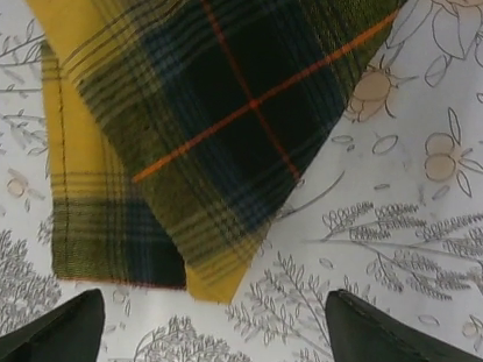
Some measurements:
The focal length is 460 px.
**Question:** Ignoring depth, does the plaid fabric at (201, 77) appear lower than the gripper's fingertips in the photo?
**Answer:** No

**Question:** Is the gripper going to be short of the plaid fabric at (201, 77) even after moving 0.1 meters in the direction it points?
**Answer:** No

